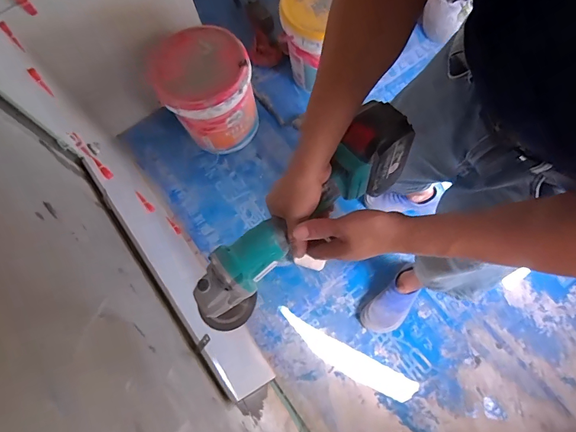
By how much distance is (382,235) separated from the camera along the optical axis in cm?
41.4

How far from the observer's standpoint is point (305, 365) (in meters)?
1.19

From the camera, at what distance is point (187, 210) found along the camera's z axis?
1.40 metres

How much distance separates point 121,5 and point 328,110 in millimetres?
999

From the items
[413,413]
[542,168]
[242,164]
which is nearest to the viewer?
[542,168]

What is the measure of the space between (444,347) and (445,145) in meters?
0.80

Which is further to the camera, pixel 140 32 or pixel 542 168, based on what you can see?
pixel 140 32

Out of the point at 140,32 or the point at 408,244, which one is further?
the point at 140,32

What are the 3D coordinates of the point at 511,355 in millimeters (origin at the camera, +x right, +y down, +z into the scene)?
(688, 431, 1130)

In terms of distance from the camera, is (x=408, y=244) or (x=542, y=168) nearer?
(x=408, y=244)

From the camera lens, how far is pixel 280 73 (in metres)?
1.56

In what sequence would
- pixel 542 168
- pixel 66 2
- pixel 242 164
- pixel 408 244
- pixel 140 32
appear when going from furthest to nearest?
pixel 242 164, pixel 140 32, pixel 66 2, pixel 542 168, pixel 408 244

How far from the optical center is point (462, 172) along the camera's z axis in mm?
615

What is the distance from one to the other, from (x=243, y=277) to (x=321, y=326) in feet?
2.65

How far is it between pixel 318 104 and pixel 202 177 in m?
1.04

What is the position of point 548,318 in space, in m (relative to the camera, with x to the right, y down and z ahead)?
(0.831, 0.327, 1.165)

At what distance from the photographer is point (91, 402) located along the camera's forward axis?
34.4cm

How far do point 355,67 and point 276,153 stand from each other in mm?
1020

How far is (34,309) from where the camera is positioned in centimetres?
35.2

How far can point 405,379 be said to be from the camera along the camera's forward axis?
1.16 meters

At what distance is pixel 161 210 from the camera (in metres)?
1.29

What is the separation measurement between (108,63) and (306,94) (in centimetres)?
71.0

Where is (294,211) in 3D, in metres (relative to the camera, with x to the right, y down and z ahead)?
(0.009, -0.005, 0.468)
